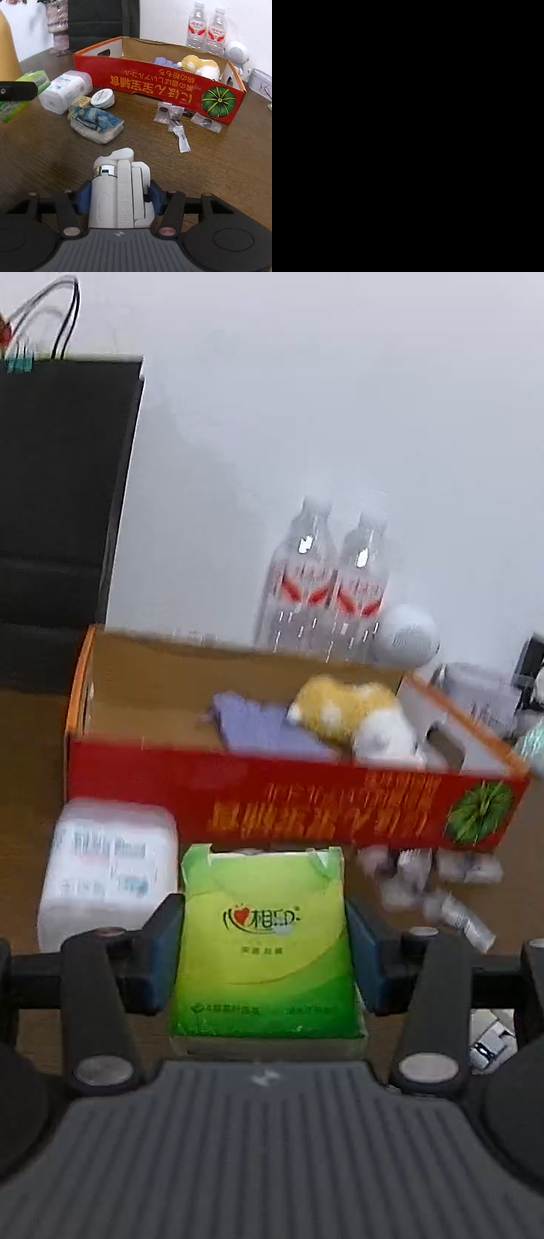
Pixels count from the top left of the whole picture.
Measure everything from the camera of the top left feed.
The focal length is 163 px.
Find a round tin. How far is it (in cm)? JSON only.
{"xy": [102, 98], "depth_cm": 25.1}
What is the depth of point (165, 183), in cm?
17.3
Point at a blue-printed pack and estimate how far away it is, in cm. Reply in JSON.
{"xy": [96, 124], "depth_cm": 21.9}
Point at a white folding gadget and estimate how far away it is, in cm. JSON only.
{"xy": [110, 201], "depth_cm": 11.0}
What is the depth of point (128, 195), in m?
0.11
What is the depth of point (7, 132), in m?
0.23
